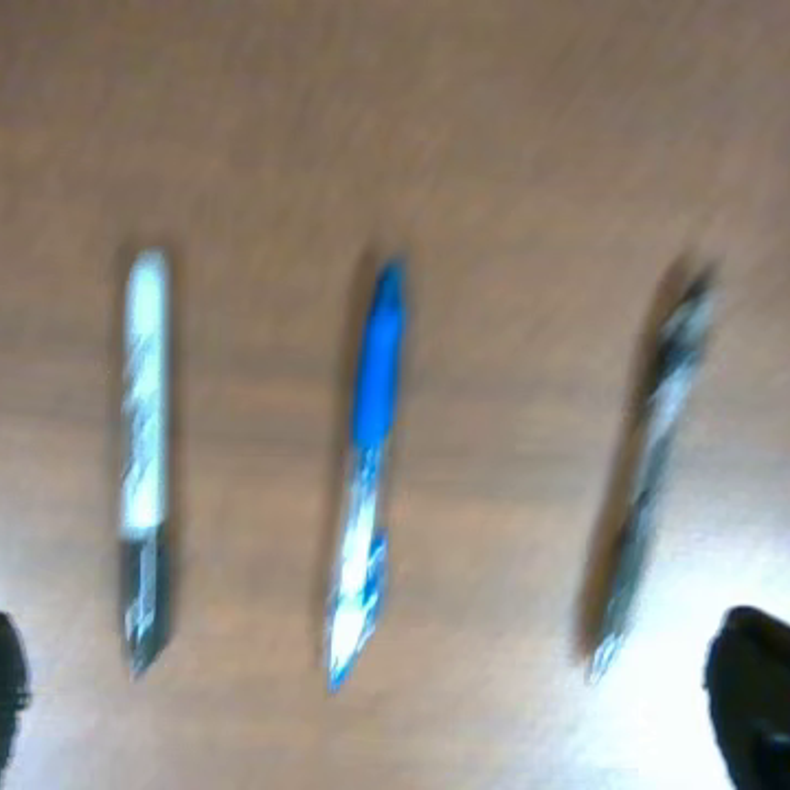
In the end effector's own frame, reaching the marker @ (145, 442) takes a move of 7.4 cm to the left, 4.1 cm down and 12.8 cm forward.
